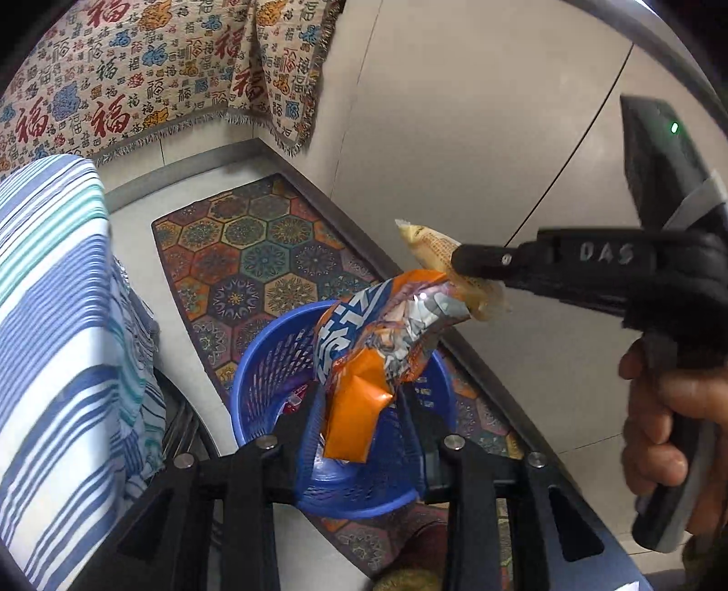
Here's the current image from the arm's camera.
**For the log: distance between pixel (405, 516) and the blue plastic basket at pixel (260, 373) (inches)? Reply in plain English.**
As the crow flies, pixel (405, 516) to the blue plastic basket at pixel (260, 373) is 16.4 in.

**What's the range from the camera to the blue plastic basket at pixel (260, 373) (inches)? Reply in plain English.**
The range from the camera to the blue plastic basket at pixel (260, 373) is 12.9 in.

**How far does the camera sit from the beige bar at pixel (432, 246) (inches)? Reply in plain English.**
The camera is separated from the beige bar at pixel (432, 246) by 6.4 in.

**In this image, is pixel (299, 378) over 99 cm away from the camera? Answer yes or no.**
No

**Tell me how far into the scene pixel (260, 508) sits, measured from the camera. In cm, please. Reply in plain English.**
Pixel (260, 508) appears at a camera distance of 5.0 cm.

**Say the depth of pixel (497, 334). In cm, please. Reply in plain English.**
The estimated depth of pixel (497, 334) from the camera is 47.2 cm.

